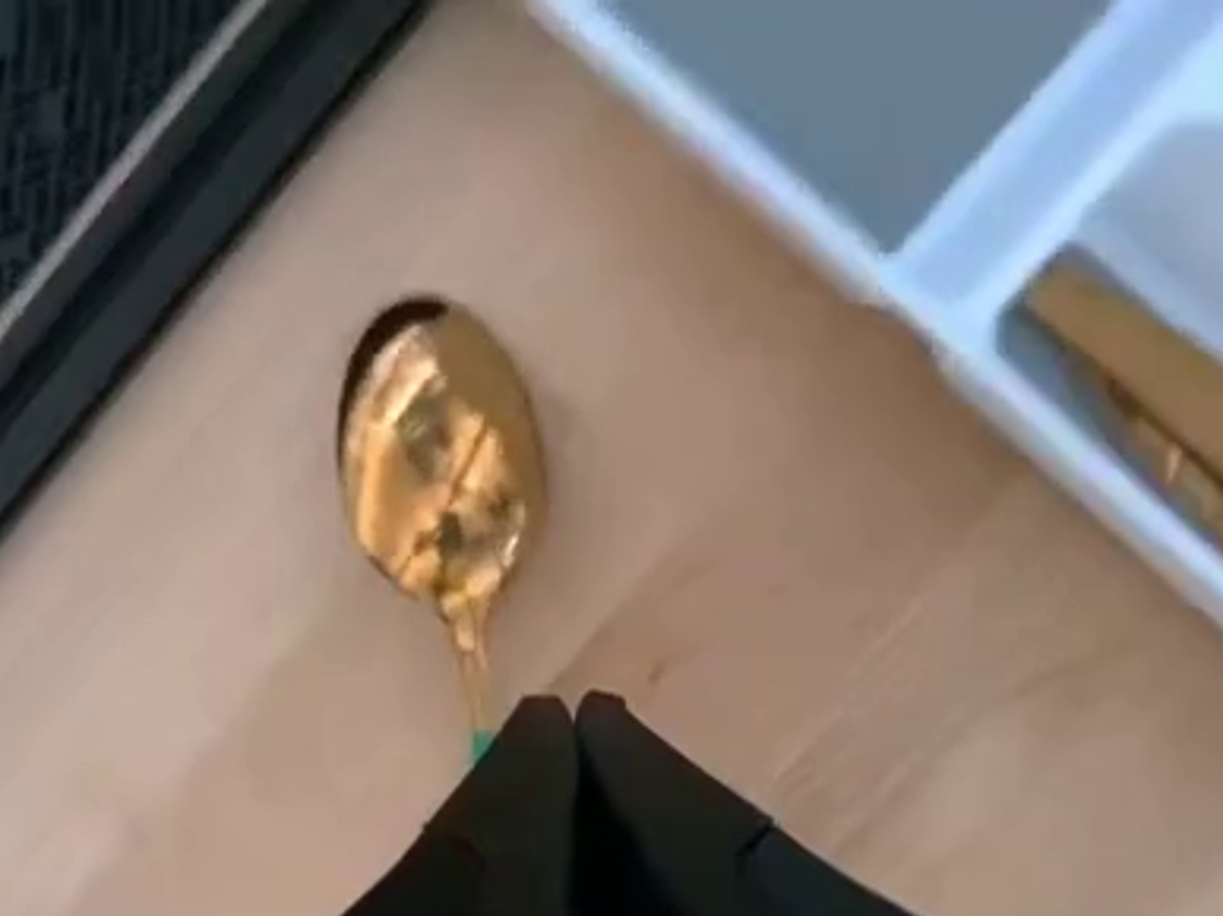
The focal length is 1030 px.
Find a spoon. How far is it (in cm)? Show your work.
Location: (444, 459)
Edge pixels: (357, 543), (546, 505)
Size in the image = √((546 − 357)² + (543 − 505)²) = 193 px
Physical size ≈ 4.0 cm
Distance = focal length × physical size / size in the image = 1030 × 4.0 / 193 = 21.3 cm
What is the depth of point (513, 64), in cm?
20.4
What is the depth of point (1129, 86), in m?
0.194
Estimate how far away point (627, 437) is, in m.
0.212
